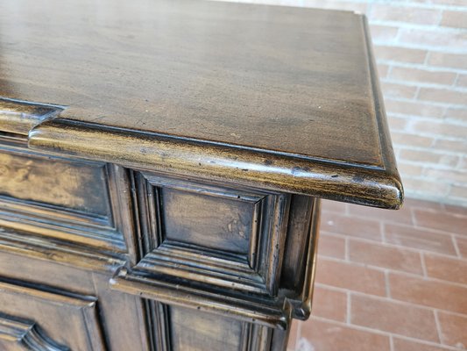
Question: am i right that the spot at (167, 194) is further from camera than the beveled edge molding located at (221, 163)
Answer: yep

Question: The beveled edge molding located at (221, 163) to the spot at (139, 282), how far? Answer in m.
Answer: Around 0.208 metres.

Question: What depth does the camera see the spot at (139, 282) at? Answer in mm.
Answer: Looks like 649 millimetres.

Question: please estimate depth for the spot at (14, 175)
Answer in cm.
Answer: It's about 64.4 centimetres away.

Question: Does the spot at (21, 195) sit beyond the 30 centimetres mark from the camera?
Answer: yep

